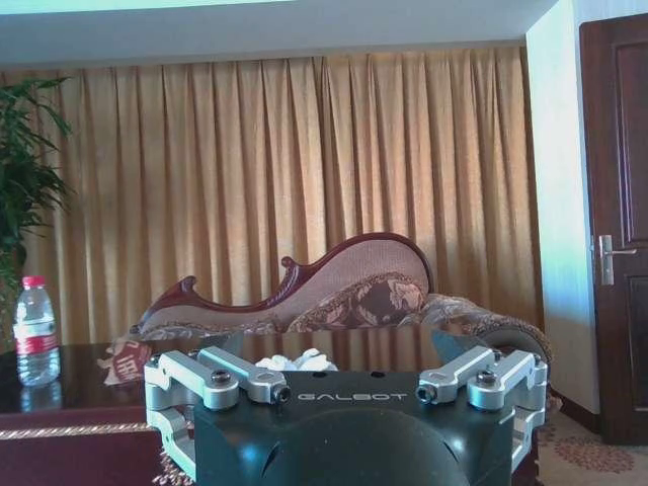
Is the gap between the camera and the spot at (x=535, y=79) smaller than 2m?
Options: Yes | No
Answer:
No
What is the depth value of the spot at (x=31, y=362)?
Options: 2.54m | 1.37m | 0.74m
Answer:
0.74m
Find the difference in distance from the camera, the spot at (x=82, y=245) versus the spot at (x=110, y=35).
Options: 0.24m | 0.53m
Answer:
0.53m
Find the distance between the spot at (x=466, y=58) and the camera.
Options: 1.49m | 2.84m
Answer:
2.84m
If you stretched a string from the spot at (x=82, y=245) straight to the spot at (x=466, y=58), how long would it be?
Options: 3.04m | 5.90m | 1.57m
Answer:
3.04m
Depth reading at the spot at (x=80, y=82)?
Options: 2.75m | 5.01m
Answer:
2.75m
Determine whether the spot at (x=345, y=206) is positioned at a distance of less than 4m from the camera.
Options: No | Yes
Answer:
Yes
